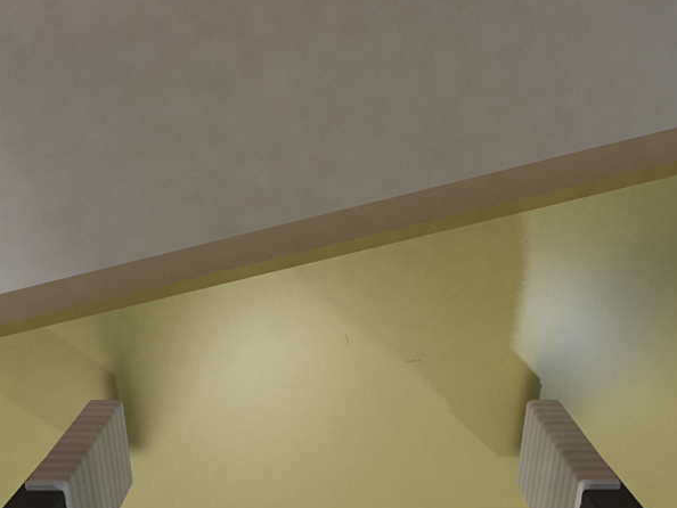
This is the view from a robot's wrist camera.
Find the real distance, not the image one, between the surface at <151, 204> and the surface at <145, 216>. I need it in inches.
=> 0.8 inches.
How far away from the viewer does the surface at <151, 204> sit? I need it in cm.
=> 73.1 centimetres.
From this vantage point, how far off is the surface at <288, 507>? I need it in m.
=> 0.120 metres.
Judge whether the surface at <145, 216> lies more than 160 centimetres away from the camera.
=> No.
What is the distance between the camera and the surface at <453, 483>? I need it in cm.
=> 11.9 centimetres.
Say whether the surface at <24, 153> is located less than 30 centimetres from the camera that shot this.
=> No.
